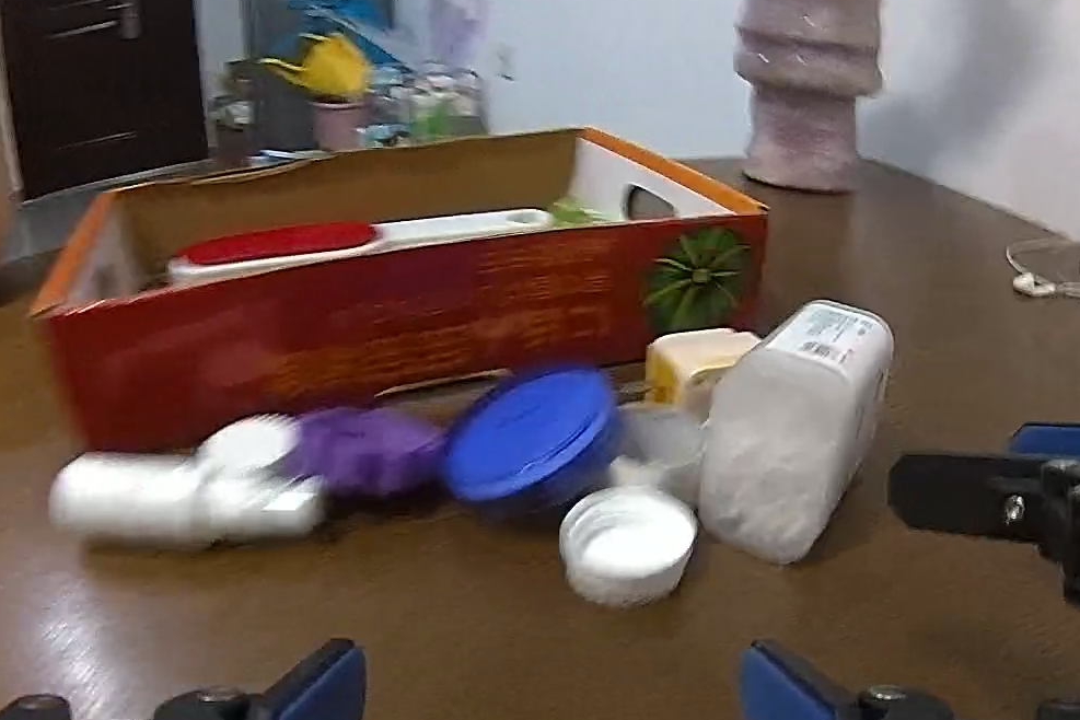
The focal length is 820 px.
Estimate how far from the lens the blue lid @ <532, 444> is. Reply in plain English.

In this image, the depth of the blue lid @ <532, 444> is roughly 10.9 inches.

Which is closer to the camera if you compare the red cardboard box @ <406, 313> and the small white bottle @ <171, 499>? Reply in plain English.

Measured from the camera, the closer of the red cardboard box @ <406, 313> and the small white bottle @ <171, 499> is the small white bottle.

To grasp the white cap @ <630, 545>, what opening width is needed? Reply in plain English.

The width of the white cap @ <630, 545> is 1.7 inches.

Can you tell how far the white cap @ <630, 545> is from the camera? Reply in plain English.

The image puts the white cap @ <630, 545> at a depth of 9.9 inches.

